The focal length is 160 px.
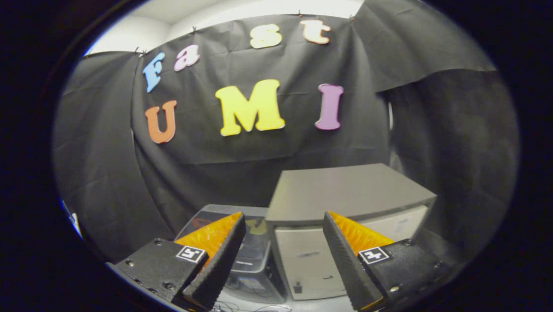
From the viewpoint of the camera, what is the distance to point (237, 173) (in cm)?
91.0

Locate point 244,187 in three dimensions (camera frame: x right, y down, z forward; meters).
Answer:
(-0.193, 0.221, 0.929)

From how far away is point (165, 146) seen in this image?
88.3 centimetres

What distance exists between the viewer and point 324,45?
69.7cm

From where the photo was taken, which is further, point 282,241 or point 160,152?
point 160,152

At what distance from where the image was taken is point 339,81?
757 millimetres

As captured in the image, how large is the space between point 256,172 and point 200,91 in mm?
657

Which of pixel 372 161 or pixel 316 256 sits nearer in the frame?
pixel 316 256

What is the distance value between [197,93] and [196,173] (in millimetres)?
570

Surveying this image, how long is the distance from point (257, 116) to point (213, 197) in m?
0.656

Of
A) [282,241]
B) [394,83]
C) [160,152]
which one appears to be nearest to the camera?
[282,241]

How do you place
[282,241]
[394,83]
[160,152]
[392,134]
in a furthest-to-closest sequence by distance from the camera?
[160,152], [392,134], [394,83], [282,241]

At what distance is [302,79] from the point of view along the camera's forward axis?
0.769 metres

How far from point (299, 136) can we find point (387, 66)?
2.163ft

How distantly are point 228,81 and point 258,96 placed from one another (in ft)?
0.702

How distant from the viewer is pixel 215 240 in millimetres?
93

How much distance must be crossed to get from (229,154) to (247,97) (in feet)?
1.260

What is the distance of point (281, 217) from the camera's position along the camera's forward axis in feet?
0.872

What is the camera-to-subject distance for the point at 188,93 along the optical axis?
2.625 feet

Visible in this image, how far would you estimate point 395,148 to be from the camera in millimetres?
710

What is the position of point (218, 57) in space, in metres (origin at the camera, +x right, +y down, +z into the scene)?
(-0.376, -0.690, 0.738)

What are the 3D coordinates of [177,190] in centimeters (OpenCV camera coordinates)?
(-72.8, 29.2, 95.7)

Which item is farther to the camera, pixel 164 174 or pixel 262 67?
pixel 164 174
